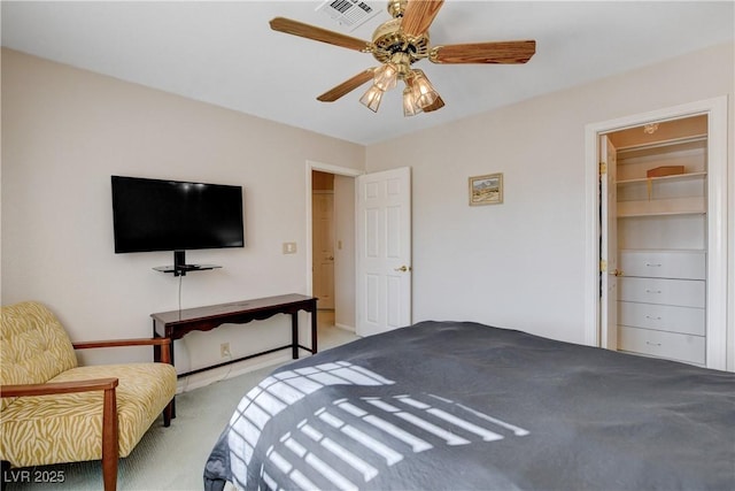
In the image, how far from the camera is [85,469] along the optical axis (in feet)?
5.98

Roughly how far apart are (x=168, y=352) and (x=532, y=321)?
284 centimetres

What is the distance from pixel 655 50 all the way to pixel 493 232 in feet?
5.43

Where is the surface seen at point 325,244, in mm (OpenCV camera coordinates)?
(-772, -21, 6238)

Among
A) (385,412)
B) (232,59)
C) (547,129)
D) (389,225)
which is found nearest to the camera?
(385,412)

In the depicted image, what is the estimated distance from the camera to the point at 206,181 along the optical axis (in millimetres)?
2932

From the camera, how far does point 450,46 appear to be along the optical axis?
1581 millimetres

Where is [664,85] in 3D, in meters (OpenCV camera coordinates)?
(2.04, -1.10, 2.32)

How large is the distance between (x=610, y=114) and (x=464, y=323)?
193 centimetres

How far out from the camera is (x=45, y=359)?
1.93 m

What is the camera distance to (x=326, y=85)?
2600 mm

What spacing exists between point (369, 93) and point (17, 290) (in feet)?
8.08

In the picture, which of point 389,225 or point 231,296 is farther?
point 389,225

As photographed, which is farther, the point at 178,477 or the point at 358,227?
the point at 358,227

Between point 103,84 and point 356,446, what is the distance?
2.91m

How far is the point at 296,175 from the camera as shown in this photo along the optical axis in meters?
3.57

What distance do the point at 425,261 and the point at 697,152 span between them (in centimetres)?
298

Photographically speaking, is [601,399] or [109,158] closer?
[601,399]

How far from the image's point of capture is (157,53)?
216 cm

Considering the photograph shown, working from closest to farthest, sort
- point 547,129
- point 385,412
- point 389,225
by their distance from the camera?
point 385,412 → point 547,129 → point 389,225

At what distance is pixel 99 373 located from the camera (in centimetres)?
201

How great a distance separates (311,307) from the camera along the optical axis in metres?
3.25

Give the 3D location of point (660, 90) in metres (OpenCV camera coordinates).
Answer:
(2.02, -1.07, 2.34)
